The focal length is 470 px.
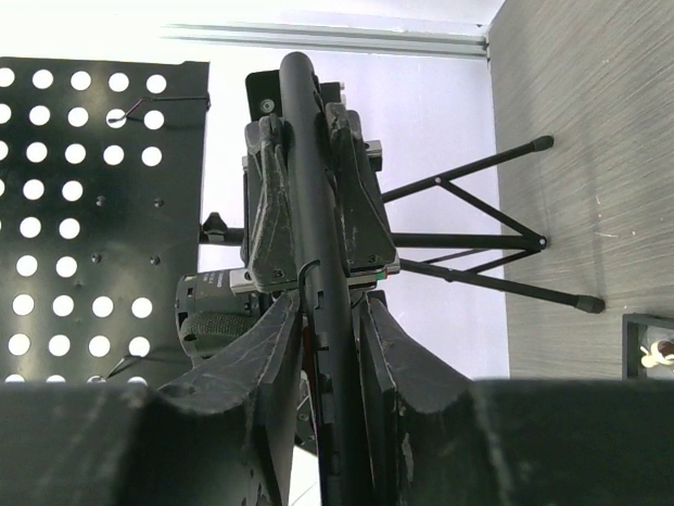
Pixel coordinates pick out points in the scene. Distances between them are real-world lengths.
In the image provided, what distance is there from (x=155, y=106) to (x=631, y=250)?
20.74 inches

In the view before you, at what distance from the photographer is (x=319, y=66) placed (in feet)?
2.76

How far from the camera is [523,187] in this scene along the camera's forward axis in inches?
26.46

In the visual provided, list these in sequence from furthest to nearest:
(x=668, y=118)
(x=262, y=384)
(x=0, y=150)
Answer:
1. (x=0, y=150)
2. (x=668, y=118)
3. (x=262, y=384)

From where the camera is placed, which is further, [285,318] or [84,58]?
[84,58]

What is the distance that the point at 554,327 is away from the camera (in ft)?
1.92

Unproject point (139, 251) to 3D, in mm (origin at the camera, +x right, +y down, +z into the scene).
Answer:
(-218, -2, 519)

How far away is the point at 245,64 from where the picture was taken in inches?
32.55

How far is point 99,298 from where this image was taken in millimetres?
513

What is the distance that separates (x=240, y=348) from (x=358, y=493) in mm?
39

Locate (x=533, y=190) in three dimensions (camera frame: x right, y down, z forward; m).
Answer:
(0.271, -0.086, 0.643)

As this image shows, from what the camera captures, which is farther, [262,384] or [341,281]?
[341,281]

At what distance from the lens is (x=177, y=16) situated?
31.09 inches

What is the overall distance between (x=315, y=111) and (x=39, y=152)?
1.651 ft

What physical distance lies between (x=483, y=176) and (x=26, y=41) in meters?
0.78

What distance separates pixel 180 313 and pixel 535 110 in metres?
0.56

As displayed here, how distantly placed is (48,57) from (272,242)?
0.53m

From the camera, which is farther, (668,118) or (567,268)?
(567,268)

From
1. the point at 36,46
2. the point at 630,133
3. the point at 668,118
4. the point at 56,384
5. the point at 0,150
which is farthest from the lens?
the point at 36,46

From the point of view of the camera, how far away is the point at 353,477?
0.10 meters

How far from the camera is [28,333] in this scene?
0.51m

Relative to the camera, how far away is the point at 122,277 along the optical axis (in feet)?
1.69

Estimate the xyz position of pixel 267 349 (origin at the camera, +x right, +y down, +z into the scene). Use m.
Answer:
(-0.014, 0.020, 0.097)
